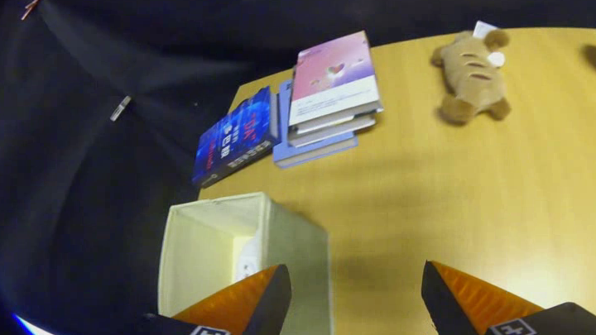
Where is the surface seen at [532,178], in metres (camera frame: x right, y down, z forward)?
(0.329, 0.020, 0.280)

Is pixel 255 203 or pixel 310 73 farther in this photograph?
pixel 310 73

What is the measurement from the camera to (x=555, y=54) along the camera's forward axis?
1.063ft

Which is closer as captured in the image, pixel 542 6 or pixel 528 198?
pixel 528 198

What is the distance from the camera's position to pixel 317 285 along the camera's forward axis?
1.173 feet

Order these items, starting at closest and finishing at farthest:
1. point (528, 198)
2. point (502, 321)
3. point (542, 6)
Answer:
1. point (502, 321)
2. point (528, 198)
3. point (542, 6)

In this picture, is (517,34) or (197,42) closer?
(517,34)

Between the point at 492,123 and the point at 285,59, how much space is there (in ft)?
2.126

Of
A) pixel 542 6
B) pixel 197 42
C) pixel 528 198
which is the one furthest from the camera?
pixel 197 42

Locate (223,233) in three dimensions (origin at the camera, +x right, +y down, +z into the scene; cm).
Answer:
(-14.7, 14.2, 49.3)

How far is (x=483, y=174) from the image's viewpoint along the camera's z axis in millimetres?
333

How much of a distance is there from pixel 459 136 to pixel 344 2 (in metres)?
0.493

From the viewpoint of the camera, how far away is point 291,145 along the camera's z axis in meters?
0.535

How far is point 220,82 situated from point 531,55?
973 mm

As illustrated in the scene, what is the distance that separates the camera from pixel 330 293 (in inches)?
15.03

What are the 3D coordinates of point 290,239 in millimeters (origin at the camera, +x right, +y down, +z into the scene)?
(-12, 103, 331)

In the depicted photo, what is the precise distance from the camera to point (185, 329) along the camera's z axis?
0.075 metres

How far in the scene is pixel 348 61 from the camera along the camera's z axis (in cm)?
49.0

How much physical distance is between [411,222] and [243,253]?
0.314 m

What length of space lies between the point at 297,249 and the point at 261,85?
0.652 meters

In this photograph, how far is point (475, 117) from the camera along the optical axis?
0.382m

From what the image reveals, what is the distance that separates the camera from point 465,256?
0.295 m

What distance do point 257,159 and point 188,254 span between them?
0.987 feet
